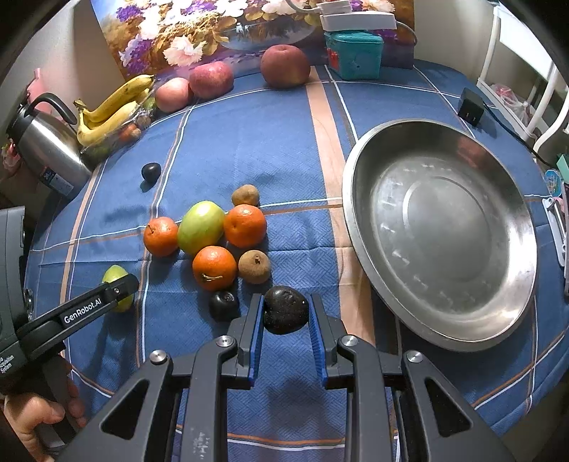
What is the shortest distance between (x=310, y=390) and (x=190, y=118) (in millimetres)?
388

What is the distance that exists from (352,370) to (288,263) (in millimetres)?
121

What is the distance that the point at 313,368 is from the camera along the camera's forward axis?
14.6cm

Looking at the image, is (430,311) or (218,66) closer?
(430,311)

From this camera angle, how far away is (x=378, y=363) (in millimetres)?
61

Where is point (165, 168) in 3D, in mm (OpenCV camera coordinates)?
(-162, -104, 254)

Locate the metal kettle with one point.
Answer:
[46, 149]

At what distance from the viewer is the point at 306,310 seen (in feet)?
0.35

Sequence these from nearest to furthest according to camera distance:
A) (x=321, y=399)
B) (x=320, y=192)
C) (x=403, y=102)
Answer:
(x=321, y=399) → (x=320, y=192) → (x=403, y=102)

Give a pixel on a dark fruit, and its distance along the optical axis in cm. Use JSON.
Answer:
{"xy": [285, 315], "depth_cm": 10.4}

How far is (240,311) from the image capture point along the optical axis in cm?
17.2

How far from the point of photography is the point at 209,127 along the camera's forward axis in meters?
0.27

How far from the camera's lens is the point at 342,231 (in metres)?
0.18

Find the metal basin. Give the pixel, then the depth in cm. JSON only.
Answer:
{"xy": [441, 227], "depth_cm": 16.8}

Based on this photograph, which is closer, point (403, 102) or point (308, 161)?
point (308, 161)

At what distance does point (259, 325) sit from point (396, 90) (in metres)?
0.37

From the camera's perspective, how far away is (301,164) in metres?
0.21

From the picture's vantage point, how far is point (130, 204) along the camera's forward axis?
0.795 ft

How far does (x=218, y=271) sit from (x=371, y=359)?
126mm

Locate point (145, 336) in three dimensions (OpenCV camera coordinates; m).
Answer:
(-0.140, 0.094, 0.176)
